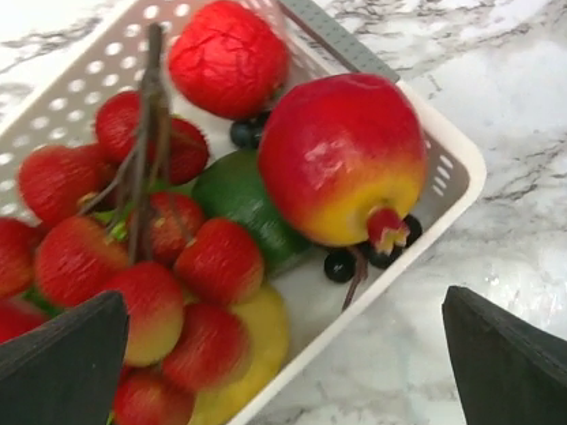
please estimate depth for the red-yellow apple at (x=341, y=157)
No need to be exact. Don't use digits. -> two hundred eleven millimetres
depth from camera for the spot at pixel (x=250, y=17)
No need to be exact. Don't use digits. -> three hundred nine millimetres
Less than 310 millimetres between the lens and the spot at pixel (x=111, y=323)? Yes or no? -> yes
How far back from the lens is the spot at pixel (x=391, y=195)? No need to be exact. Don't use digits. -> two hundred seventeen millimetres
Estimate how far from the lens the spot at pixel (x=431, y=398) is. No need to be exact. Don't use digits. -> two hundred ninety-five millimetres
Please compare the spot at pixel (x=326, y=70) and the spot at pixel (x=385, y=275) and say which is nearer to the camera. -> the spot at pixel (x=385, y=275)
